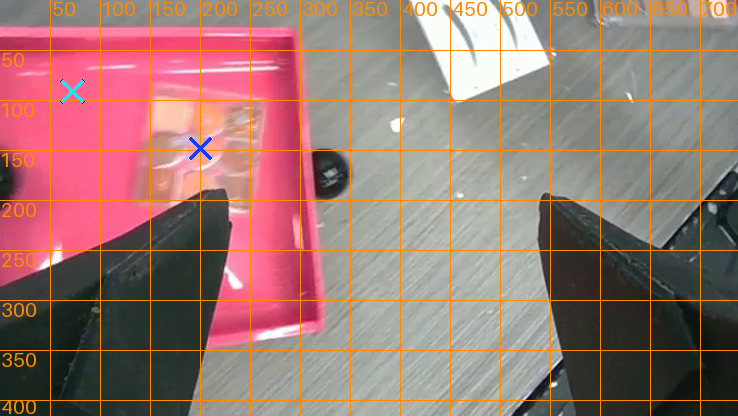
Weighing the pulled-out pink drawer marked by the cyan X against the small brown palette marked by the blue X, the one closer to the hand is the small brown palette.
